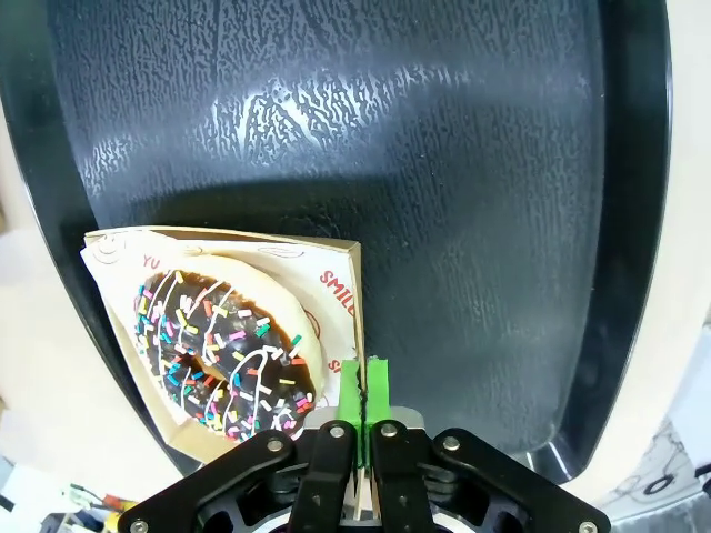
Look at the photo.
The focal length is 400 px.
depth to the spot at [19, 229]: 18.9 cm
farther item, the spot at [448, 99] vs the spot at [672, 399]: The spot at [672, 399]
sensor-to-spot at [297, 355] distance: 14.1 cm
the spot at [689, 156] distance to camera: 14.2 cm
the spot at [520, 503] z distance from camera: 7.2 cm
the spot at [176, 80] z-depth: 14.3 cm
